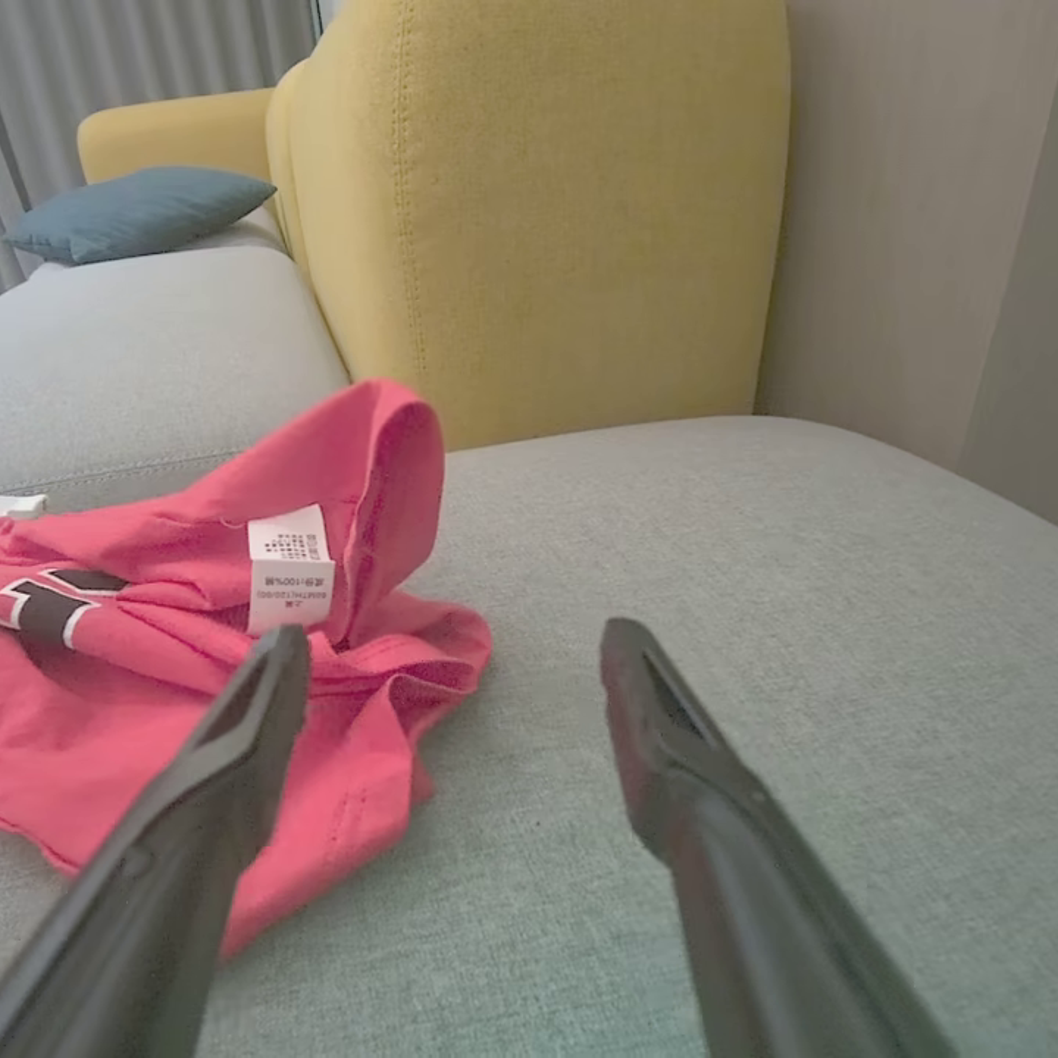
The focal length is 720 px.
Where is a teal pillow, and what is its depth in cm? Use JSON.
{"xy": [159, 207], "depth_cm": 149.1}
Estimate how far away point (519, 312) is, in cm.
51.2
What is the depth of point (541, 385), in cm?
54.2
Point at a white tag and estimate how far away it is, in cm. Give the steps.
Location: (290, 597)
Edge pixels: (254, 569), (333, 568)
Size in the image = sqrt((333 - 254)**2 + (569 - 568)**2) = 79 px
Real size ~ 2.5 cm
Depth = focal length * real size / size in the image = 720 * 2.5 / 79 = 22.8 cm
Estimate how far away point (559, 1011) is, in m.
0.160
